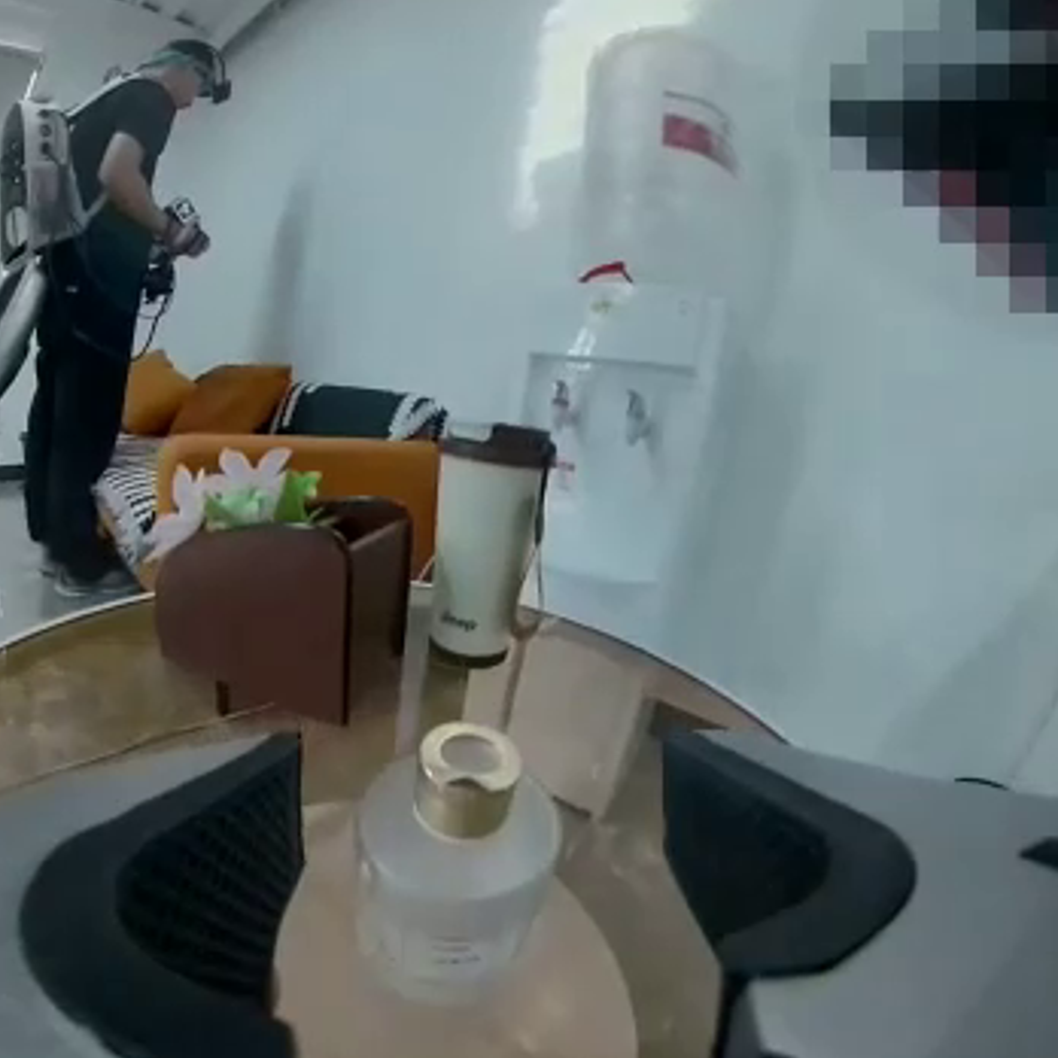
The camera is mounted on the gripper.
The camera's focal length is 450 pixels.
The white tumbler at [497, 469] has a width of 7.0 centimetres.
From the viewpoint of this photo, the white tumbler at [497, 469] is 30.8 centimetres away.
